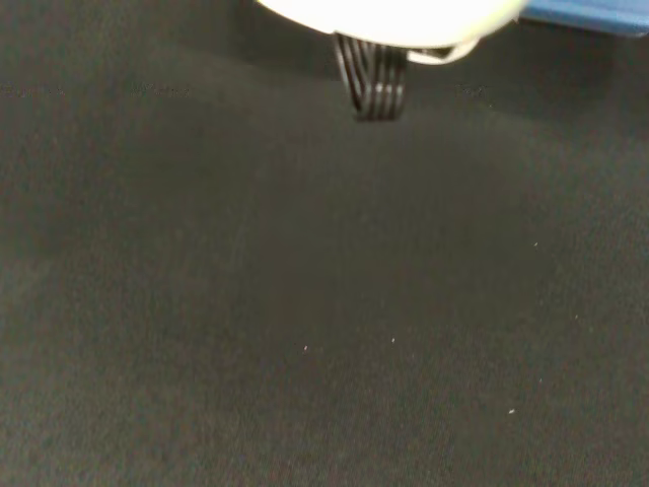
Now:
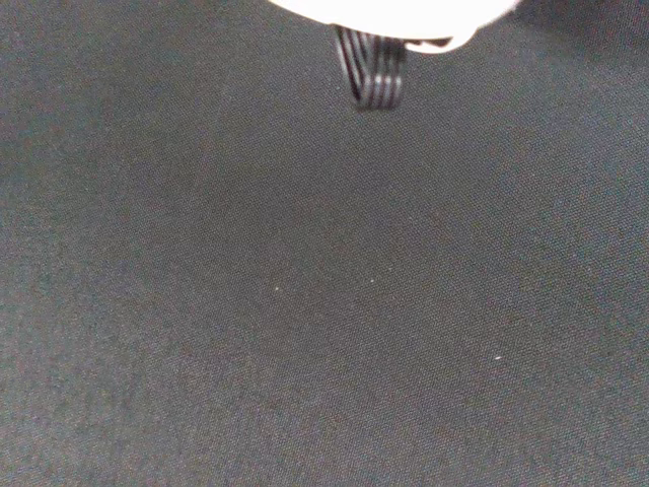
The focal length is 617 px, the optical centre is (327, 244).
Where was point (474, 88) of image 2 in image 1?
[479, 169]
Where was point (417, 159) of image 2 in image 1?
[431, 231]
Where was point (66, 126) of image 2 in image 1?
[117, 204]
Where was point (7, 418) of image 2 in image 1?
[55, 473]
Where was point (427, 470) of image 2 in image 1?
out of view
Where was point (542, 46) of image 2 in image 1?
[538, 132]
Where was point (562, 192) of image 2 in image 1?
[562, 259]
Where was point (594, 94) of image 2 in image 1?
[587, 173]
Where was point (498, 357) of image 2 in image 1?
[512, 411]
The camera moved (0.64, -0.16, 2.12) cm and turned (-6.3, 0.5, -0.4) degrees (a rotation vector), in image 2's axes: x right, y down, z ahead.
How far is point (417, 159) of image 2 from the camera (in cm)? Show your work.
Match in image 1: (431, 231)
Lens distortion: small
With the camera's turn undone = (431, 231) rotated by (6.3, -0.5, 0.4) degrees = (427, 163)
Disparity in x = 427 − 417 = 10 px
Pixels from centre = 427 − 327 = 100 px
Depth = (focal length × move right − pixels from centre × move ahead) / disparity = (617 × 0.64 − 100 × 2.12) / 10 = (394.88 − 212) / 10 = 182.88 / 10 = 18.3 cm
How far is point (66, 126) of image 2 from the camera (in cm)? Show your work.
Match in image 1: (117, 204)
Lens distortion: small
With the camera's turn undone = (117, 204) rotated by (6.3, -0.5, 0.4) degrees = (109, 133)
Disparity in x = 109 − 66 = 43 px
Pixels from centre = 109 − 327 = -218 px
Depth = (focal length × move right − pixels from centre × move ahead) / disparity = (617 × 0.64 − (-218) × 2.12) / 43 = (394.88 − (-462.16)) / 43 = 857.04 / 43 = 19.9 cm
